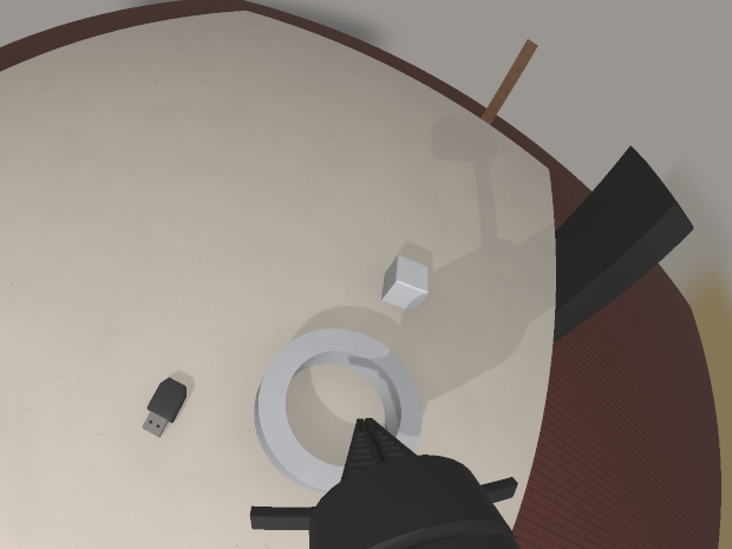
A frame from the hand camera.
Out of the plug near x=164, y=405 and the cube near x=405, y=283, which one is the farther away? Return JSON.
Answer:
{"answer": "cube"}
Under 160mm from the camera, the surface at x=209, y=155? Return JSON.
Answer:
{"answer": false}
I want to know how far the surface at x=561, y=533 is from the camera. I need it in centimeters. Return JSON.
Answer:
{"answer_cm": 95.5}
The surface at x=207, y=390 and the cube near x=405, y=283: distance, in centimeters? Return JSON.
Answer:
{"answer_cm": 16.6}
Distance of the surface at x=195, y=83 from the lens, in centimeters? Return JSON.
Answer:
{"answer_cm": 40.1}
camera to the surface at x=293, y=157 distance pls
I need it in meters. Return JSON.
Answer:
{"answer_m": 0.363}
